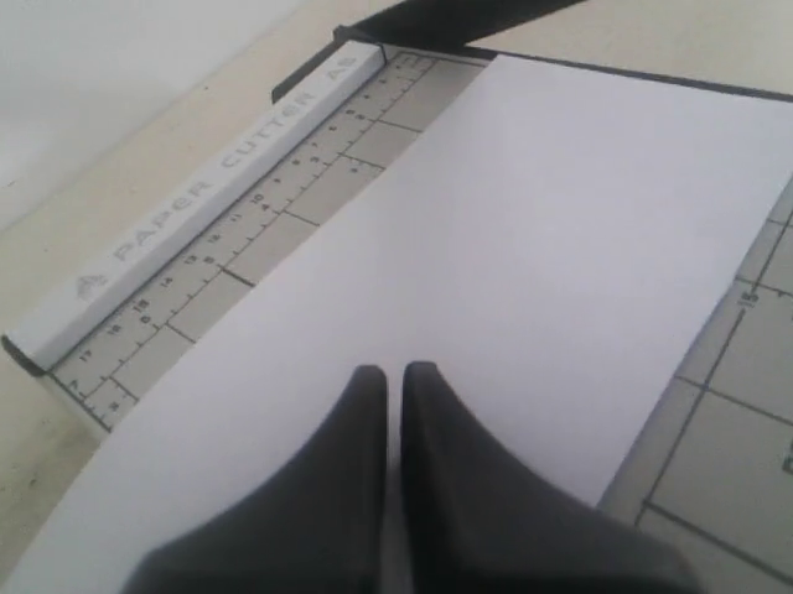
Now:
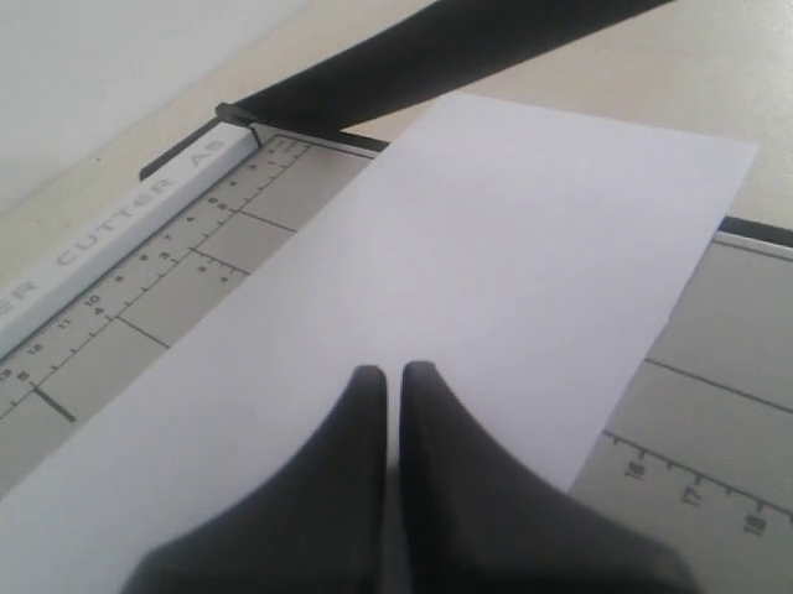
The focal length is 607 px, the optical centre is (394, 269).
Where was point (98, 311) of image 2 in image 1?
[264, 207]
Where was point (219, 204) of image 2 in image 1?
[357, 115]
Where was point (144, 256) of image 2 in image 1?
[296, 161]
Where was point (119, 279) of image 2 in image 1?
[277, 181]
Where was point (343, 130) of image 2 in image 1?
[468, 44]
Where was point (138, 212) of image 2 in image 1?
[287, 121]
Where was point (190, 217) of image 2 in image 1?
[332, 126]
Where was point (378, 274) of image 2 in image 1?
[523, 169]
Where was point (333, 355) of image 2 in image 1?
[492, 236]
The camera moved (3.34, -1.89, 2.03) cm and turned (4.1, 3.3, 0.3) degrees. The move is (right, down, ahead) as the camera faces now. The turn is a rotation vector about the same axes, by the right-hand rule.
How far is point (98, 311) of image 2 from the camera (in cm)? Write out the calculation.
Match in image 1: (264, 207)
Lens distortion: small
Corrected for the turn = (264, 207) rotated by (-4.1, -3.3, -0.3) degrees = (227, 251)
Parallax in x = 227 - 98 = 129 px
Pixels from centre = 227 - 394 = -167 px
Depth = (focal length · move right - pixels from centre · move ahead) / parallax = (607 · 3.34 - (-167) · 2.03) / 129 = (2027.38 - (-339.01)) / 129 = 2366.39 / 129 = 18.3 cm
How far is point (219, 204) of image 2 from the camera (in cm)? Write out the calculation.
Match in image 1: (357, 115)
Lens distortion: small
Corrected for the turn = (357, 115) rotated by (-4.1, -3.3, -0.3) degrees = (322, 160)
Parallax in x = 322 - 219 = 103 px
Pixels from centre = 322 - 394 = -72 px
Depth = (focal length · move right - pixels from centre · move ahead) / parallax = (607 · 3.34 - (-72) · 2.03) / 103 = (2027.38 - (-146.16)) / 103 = 2173.54 / 103 = 21.1 cm
